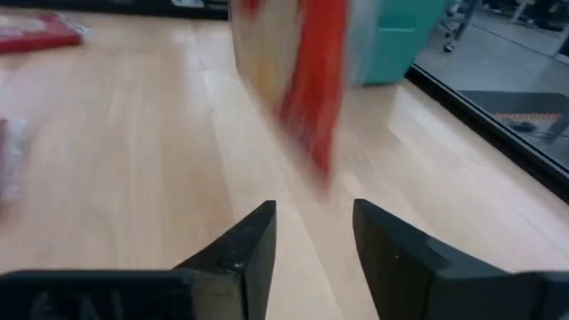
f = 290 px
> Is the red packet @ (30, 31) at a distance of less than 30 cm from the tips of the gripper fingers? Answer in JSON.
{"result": false}
